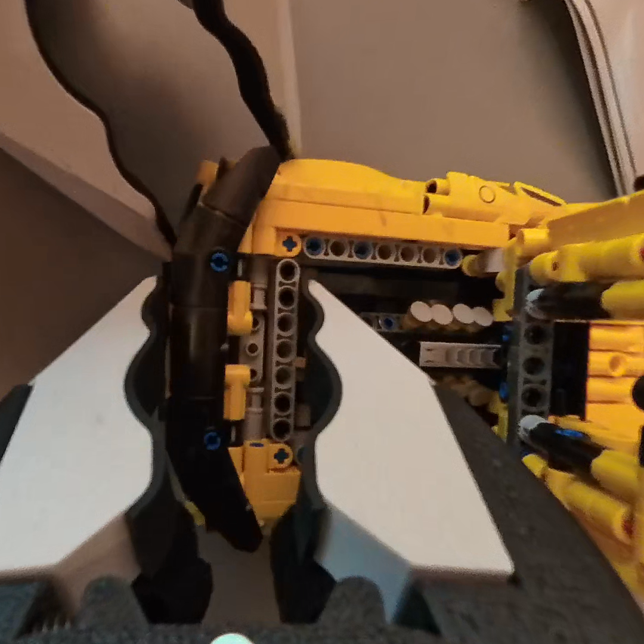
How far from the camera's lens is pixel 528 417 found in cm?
13.0

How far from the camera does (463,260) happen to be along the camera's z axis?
0.169 meters

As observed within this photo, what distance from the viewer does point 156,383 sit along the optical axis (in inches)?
4.10

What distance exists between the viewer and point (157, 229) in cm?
12.9

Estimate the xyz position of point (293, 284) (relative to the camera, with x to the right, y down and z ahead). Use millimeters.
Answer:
(-10, -11, 144)

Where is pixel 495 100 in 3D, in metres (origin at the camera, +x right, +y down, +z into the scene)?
(0.072, -0.095, 0.227)

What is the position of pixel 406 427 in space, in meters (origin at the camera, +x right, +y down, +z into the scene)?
(0.014, 0.018, 0.087)

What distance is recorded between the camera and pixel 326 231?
146 mm

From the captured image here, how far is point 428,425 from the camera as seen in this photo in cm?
8.8

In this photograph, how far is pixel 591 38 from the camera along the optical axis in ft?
0.721

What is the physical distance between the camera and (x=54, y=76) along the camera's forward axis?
0.098 meters

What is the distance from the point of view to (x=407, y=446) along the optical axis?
0.273ft
